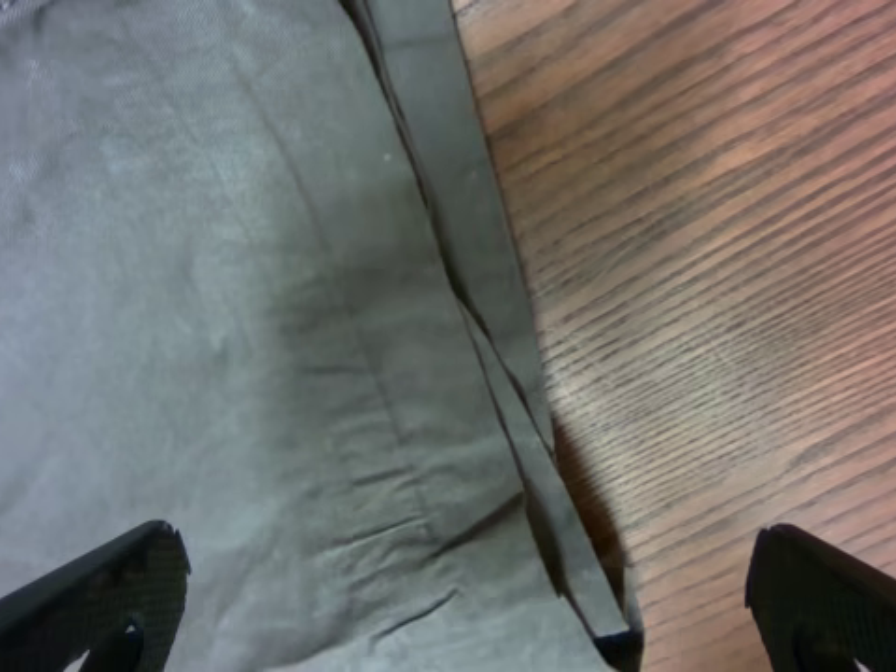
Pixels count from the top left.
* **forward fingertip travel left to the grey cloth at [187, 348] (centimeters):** 9.2
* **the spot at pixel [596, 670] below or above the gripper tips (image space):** below
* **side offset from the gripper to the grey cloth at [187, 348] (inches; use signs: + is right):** -3.4
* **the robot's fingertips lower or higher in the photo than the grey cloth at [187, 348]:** lower
